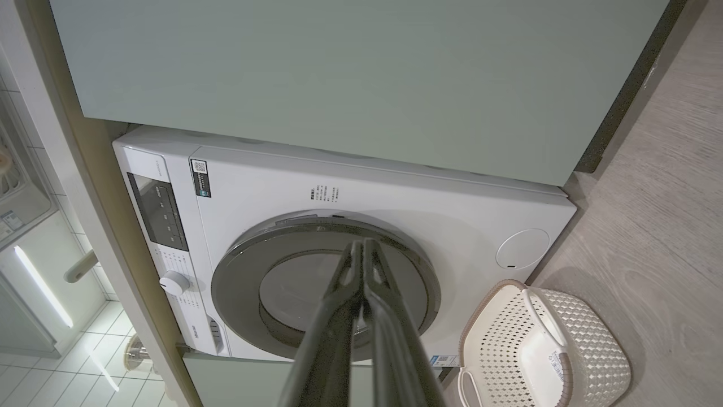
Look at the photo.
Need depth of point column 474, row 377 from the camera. 607 mm
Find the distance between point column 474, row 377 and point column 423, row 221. 394 mm
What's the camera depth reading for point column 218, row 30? 339 mm
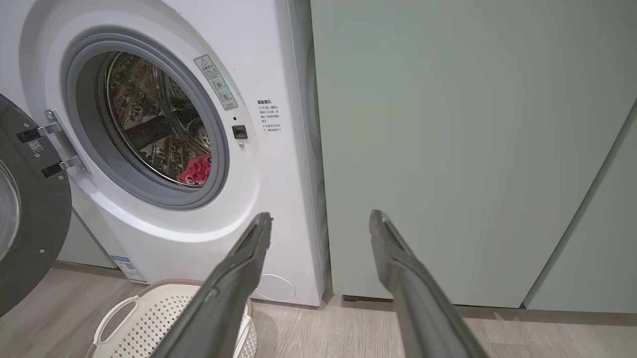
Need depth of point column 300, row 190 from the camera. 423 mm
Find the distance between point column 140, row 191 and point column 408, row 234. 562 mm
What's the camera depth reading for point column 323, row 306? 636 mm
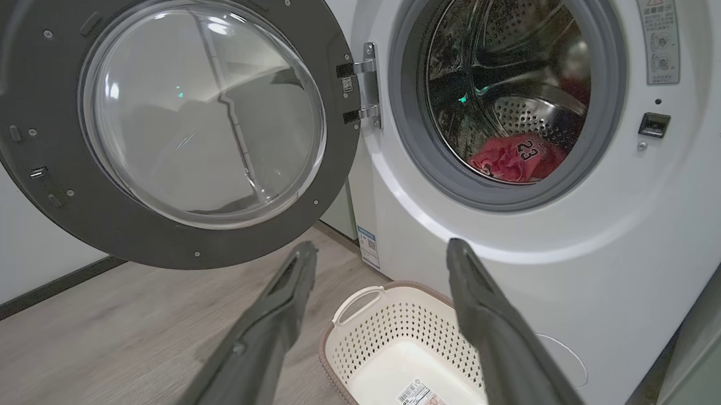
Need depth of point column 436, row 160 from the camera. 549 mm
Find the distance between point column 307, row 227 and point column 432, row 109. 313 mm
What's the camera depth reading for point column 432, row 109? 582 mm
